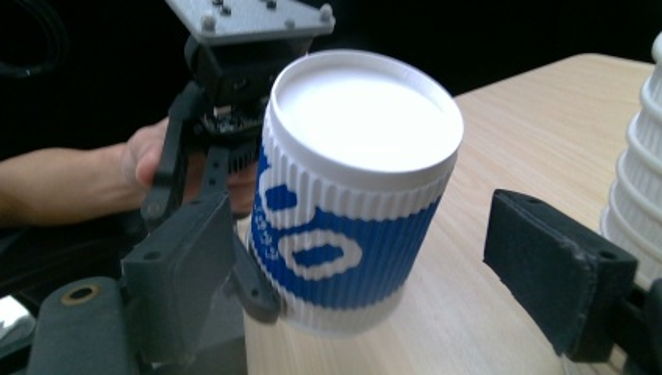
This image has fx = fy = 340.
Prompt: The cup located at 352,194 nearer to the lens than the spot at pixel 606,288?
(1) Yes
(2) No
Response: (2) No

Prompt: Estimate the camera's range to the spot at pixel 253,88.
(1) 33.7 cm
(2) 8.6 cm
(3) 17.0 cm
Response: (3) 17.0 cm

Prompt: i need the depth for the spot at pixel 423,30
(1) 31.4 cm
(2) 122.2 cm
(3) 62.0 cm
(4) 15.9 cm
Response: (2) 122.2 cm

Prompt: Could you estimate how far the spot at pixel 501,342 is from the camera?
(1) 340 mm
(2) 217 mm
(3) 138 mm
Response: (2) 217 mm

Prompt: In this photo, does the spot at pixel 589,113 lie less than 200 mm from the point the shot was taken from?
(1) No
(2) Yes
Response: (1) No

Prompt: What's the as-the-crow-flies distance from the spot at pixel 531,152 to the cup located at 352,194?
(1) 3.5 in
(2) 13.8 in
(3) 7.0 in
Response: (2) 13.8 in

